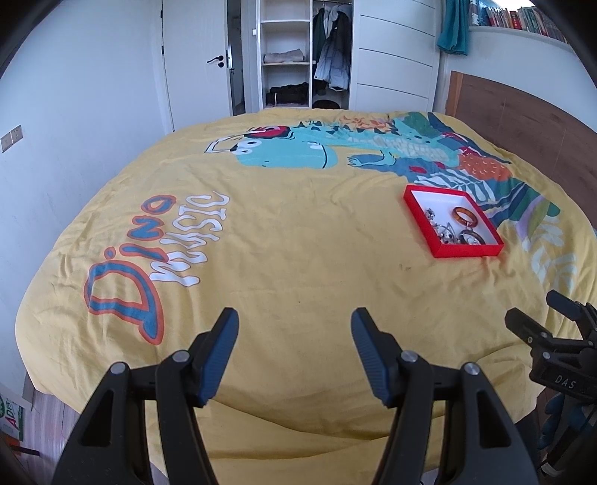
From the look of it, the spot at pixel (126, 116) is 131.9 cm from the camera.
Relative to the camera, the spot at pixel (122, 237) sits at a depth of 40.9 cm.
Going straight from the spot at pixel (312, 397) to the spot at pixel (140, 260) covers 36.7 cm.
The distance of the spot at pixel (291, 110) from the spot at pixel (233, 281) is about 116.8 cm.
The distance separating the spot at pixel (122, 237) and the spot at pixel (120, 237) is roughly 1.1 cm.
Comparing the spot at pixel (120, 237) and the spot at pixel (140, 260), the smaller distance from the camera belongs to the spot at pixel (140, 260).
The photo places the spot at pixel (233, 281) at a depth of 33.7 cm.
